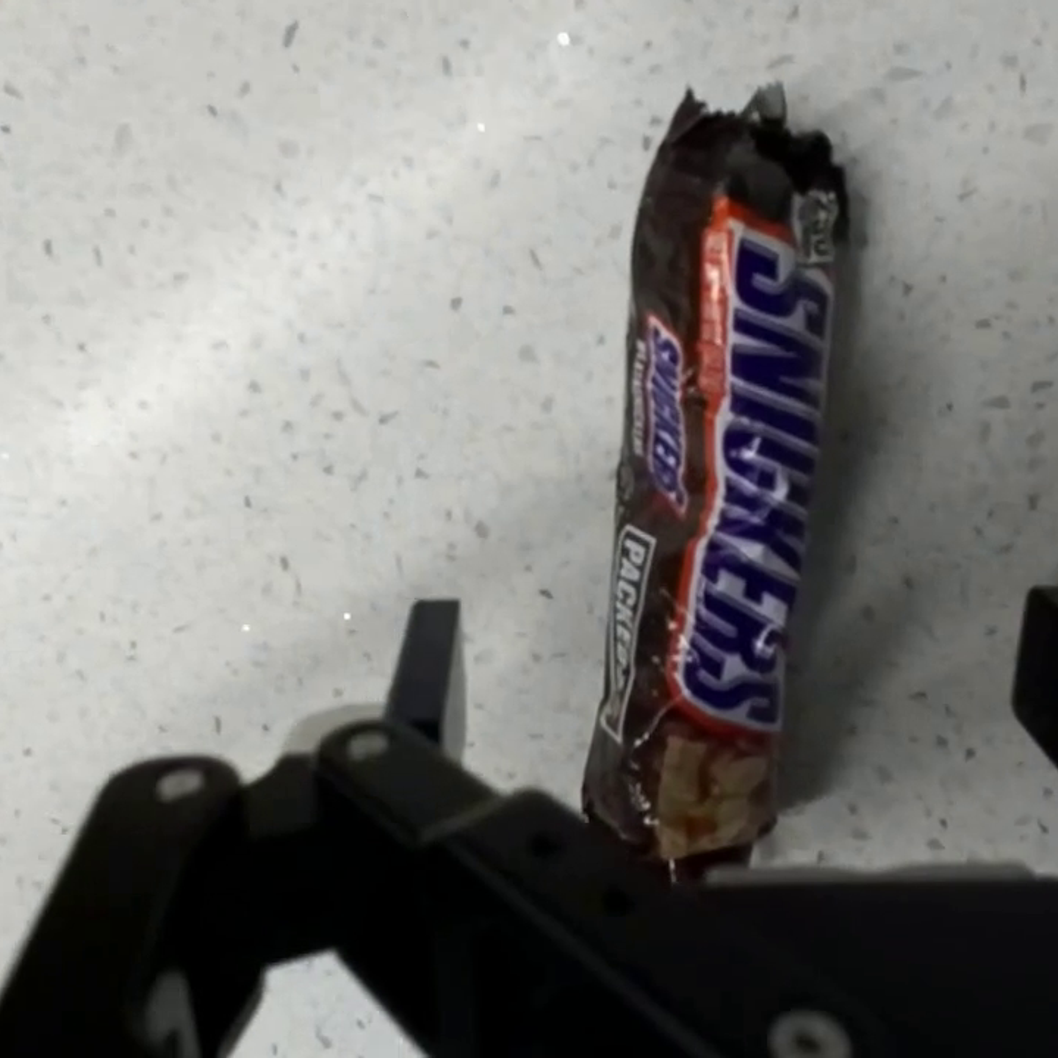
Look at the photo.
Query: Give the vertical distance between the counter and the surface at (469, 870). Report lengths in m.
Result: 0.109
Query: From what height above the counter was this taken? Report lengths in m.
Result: 0.186
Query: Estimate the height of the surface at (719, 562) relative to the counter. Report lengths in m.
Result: 0.027
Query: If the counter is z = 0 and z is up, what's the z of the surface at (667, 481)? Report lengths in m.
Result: 0.017
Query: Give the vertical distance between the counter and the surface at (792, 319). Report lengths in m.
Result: 0.027
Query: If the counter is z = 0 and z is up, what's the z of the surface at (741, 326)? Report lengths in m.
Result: 0.029
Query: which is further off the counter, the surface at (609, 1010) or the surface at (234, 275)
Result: surface at (609, 1010)
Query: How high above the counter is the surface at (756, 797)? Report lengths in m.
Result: 0.022
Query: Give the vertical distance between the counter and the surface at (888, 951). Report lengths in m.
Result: 0.107
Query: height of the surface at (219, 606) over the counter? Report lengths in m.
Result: 0.000
